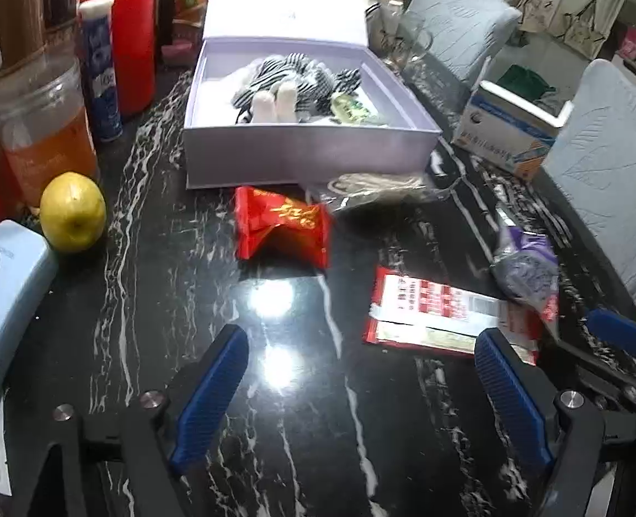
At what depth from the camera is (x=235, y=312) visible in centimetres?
20.7

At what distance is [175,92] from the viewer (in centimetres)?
36.1

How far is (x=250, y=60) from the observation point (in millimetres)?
378

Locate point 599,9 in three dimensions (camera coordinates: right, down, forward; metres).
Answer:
(1.982, -1.799, 1.269)

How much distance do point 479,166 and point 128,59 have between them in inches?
16.30

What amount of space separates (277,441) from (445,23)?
919 mm

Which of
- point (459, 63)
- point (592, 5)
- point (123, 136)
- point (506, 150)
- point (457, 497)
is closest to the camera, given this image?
point (457, 497)

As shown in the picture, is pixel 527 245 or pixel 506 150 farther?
pixel 506 150

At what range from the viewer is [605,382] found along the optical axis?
89mm

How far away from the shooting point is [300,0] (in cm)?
36.5

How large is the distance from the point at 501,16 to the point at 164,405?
0.765m

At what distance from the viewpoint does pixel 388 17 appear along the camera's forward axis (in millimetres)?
415

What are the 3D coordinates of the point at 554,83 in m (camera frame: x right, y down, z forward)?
(1.568, -1.173, 1.640)

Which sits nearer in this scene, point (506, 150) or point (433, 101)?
point (506, 150)

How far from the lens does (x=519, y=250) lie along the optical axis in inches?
8.99

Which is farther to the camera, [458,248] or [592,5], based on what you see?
[592,5]

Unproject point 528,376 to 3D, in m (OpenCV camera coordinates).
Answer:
(0.057, 0.034, 0.077)

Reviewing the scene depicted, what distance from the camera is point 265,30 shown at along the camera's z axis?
0.358m

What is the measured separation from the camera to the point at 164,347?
184 millimetres

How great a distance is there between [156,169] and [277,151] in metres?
0.115

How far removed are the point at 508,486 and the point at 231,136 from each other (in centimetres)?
30.7

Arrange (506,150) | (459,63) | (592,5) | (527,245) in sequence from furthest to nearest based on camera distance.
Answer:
(592,5), (459,63), (506,150), (527,245)

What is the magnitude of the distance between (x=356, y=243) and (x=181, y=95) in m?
0.289
